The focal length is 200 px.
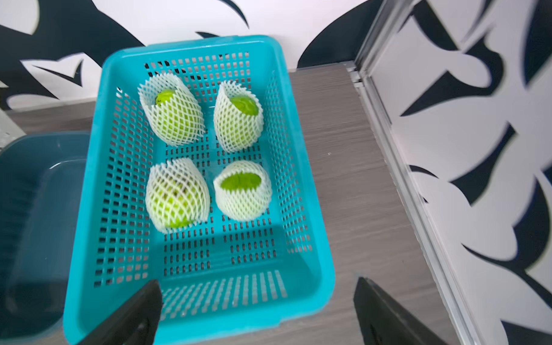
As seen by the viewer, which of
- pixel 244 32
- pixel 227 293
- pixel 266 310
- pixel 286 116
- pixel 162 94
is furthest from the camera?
pixel 244 32

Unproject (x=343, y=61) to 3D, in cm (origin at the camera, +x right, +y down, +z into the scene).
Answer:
(15.3, -23.7, 47.2)

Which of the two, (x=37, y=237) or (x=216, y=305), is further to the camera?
(x=37, y=237)

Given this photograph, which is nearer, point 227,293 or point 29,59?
point 227,293

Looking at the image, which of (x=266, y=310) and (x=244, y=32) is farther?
(x=244, y=32)

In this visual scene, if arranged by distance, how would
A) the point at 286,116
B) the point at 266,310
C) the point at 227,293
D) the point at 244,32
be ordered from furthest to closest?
the point at 244,32
the point at 286,116
the point at 227,293
the point at 266,310

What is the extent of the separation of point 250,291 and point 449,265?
31.8cm

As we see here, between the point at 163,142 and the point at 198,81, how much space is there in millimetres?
120

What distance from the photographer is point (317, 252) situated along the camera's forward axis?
0.22 m

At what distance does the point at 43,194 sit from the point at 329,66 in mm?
569

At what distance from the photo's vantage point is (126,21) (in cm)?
30.8

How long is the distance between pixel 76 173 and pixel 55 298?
179 millimetres

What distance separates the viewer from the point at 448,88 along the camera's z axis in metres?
0.33

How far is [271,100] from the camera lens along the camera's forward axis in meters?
0.33

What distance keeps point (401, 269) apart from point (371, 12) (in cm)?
41.8

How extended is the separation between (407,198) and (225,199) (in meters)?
0.32

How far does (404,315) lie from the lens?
0.237ft

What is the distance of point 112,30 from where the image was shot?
313 mm

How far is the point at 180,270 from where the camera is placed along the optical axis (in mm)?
290

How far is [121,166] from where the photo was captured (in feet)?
0.88

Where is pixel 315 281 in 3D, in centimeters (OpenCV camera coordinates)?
(4.1, 10.5, 21.5)

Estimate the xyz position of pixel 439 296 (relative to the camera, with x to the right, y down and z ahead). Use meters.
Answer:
(0.231, 0.164, 0.304)

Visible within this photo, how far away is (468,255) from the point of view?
0.33 m
